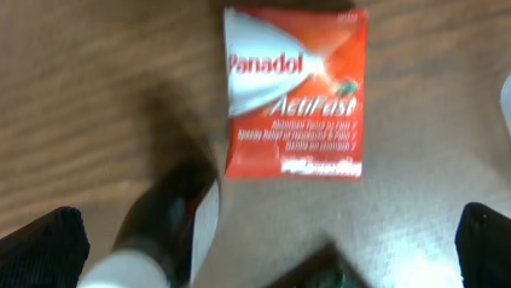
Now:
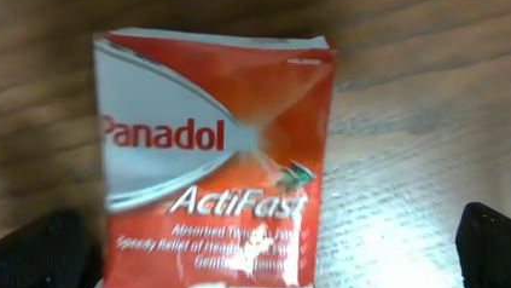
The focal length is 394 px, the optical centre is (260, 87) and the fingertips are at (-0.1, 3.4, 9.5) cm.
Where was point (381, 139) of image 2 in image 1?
[401, 81]
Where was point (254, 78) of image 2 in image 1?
[319, 27]
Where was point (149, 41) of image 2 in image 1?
[257, 9]
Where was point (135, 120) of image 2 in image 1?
[250, 55]
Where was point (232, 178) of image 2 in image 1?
[308, 89]
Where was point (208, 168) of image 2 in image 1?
[293, 84]
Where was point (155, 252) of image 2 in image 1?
[261, 141]
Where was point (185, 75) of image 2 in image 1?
[280, 26]
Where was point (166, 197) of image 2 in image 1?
[267, 104]
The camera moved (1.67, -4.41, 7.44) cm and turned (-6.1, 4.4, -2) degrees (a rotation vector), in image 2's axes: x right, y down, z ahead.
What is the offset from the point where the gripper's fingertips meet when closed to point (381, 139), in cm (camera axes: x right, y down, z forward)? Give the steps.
Match in image 1: (401, 81)
Lens distortion: small
With the camera's turn undone = (401, 81) rotated by (6.1, -4.4, 2) degrees = (369, 44)
Parallax in y = 44 − 139 = -95 px
Pixels from centre = 44 − 87 = -43 px
Depth = (focal length × move down − pixels from centre × move ahead) ÷ parallax = (394 × (-4.41) − (-43) × 7.44) ÷ (-95) = (-1737.54 − (-319.92)) ÷ (-95) = -1417.62 ÷ (-95) = 14.9 cm
Right of the camera = (x − centre x) × depth ÷ focal length = (381 − 260) × 14.9 ÷ 394 = 4.6 cm
Down from the camera = (y − centre y) × depth ÷ focal length = (139 − 87) × 14.9 ÷ 394 = 2.0 cm
From the fingertips = (right, down, depth) − fingertips = (4.6, 2.0, 14.9) − (-0.1, 3.4, 9.5) = (4.7, -1.4, 5.4) cm
Between the fingers? no
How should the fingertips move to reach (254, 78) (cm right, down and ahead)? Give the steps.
Match in image 1: (319, 27)
Lens distortion: small
With the camera's turn undone = (319, 27) rotated by (6.1, -4.4, 2) degrees = (292, -14)
Parallax in y = -14 − 78 = -92 px
Pixels from centre = -14 − 87 = -101 px
Depth = (focal length × move down − pixels from centre × move ahead) ÷ parallax = (394 × (-4.41) − (-101) × 7.44) ÷ (-92) = (-1737.54 − (-751.44)) ÷ (-92) = -986.1 ÷ (-92) = 10.7 cm
Right of the camera = (x − centre x) × depth ÷ focal length = (254 − 260) × 10.7 ÷ 394 = -0.2 cm
Down from the camera = (y − centre y) × depth ÷ focal length = (78 − 87) × 10.7 ÷ 394 = -0.2 cm
From the fingertips = (right, down, depth) − fingertips = (-0.2, -0.2, 10.7) − (-0.1, 3.4, 9.5) = (-0.1, -3.6, 1.2) cm
Between the fingers? no
